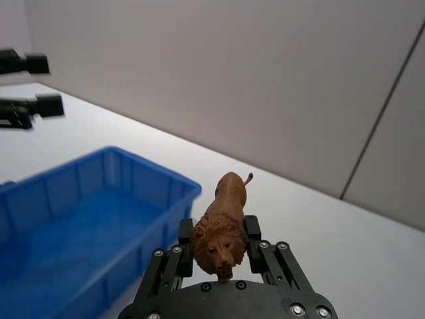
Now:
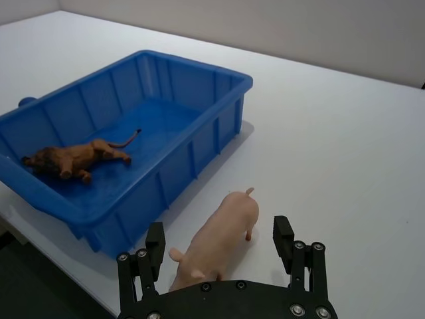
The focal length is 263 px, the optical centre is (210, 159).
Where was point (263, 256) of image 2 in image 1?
out of view
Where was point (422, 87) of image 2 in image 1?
[340, 197]
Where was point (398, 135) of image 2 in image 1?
[318, 242]
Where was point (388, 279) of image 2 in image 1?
out of view
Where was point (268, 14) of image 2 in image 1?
[223, 123]
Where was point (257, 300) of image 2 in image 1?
on the gripper
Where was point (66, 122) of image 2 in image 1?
[24, 210]
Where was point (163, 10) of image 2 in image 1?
[134, 103]
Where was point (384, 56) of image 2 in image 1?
[311, 170]
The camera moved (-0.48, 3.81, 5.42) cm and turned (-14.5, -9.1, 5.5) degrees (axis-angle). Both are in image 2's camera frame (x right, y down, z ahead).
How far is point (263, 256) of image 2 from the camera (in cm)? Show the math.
In image 1: out of view, so can't triangulate
Depth by eye: about 22.1 cm
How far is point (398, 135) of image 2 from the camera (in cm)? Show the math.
In image 1: (318, 242)
Lens distortion: small
Without the rotation = (318, 242) rotated by (14.5, 9.1, -5.5) degrees = (370, 164)
Disparity in y = 164 - 135 = 29 px
Pixels from centre = 164 - 159 = 5 px
Depth = (focal length * move down - pixels from centre * move ahead) / disparity = (263 * 3.81 - 5 * 5.42) / 29 = (1002.03 - 27.1) / 29 = 974.93 / 29 = 33.6 cm
